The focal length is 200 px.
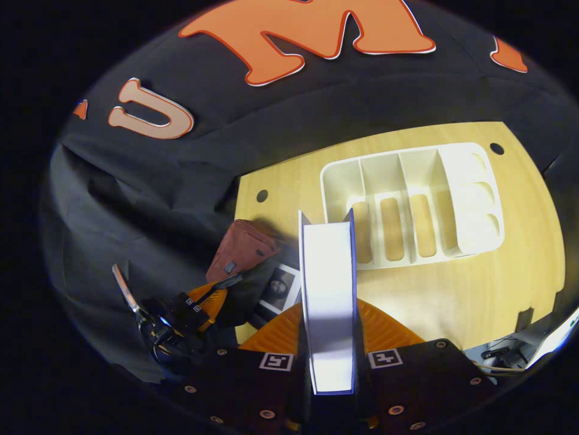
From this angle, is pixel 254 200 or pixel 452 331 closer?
pixel 452 331

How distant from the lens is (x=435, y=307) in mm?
309

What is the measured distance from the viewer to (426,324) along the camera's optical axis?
304mm

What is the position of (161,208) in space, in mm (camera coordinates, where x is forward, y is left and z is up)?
(668, 527, 43)

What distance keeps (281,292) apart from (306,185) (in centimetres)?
38.4

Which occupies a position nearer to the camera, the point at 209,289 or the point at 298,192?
the point at 209,289

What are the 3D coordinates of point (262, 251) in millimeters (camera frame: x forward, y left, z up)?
(521, 75, -102)

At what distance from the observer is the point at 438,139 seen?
43.3cm

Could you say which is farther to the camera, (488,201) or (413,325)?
(413,325)

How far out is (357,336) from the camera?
0.266 feet

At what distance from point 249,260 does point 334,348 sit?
0.464m

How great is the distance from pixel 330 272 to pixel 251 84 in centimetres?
39.7

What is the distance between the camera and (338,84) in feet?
0.993

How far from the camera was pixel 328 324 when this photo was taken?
0.101 meters

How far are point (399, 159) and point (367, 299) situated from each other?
37.0cm

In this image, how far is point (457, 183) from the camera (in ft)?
0.809

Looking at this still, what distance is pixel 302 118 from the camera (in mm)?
438

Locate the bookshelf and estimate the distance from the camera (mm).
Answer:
(418, 205), 411 mm
